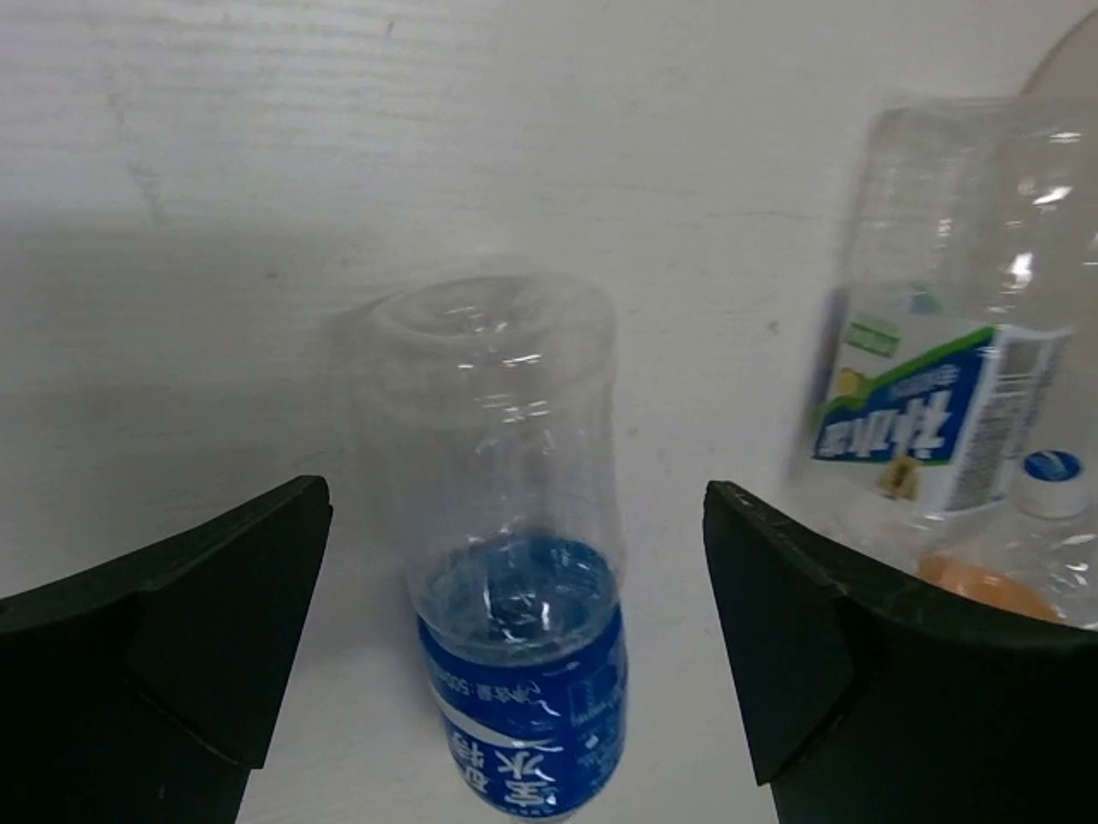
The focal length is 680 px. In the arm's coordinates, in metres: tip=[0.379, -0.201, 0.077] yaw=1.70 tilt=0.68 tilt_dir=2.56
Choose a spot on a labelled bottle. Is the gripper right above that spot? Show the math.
Labelled bottle: at (486, 381)
Going straight down, the gripper lands at: (417, 400)
Error right in the picture: about 0.022 m
Error up in the picture: about 0.002 m
Picture right, in the arm's axes = (cos(yaw), sin(yaw)) = (cos(1.70), sin(1.70)) = (-0.129, 0.992)
Picture up, in the arm's axes = (-sin(yaw), cos(yaw)) = (-0.992, -0.129)
Move = error right * picture right + error up * picture up = 0.022 * (-0.129, 0.992) + 0.002 * (-0.992, -0.129) = (-0.005, 0.022) m
Target = tip + move = (0.379, -0.201) + (-0.005, 0.022) = (0.374, -0.179) m
Length of the move = sqrt((-0.005)^2 + 0.022^2) = 0.023 m
Lined up (within 0.02 m)? 0.023 >= 0.02, so no
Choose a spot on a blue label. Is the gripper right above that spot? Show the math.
Blue label: at (536, 733)
Going straight down, the gripper lands at: (417, 400)
Error right in the picture: about 0.010 m
Error up in the picture: about -0.082 m
Picture right, in the arm's axes = (cos(yaw), sin(yaw)) = (cos(1.70), sin(1.70)) = (-0.129, 0.992)
Picture up, in the arm's axes = (-sin(yaw), cos(yaw)) = (-0.992, -0.129)
Move = error right * picture right + error up * picture up = 0.010 * (-0.129, 0.992) + (-0.082) * (-0.992, -0.129) = (0.080, 0.020) m
Target = tip + move = (0.379, -0.201) + (0.080, 0.020) = (0.459, -0.181) m
Length of the move = sqrt(0.080^2 + 0.020^2) = 0.082 m
Lined up (within 0.02 m)? 0.082 >= 0.02, so no
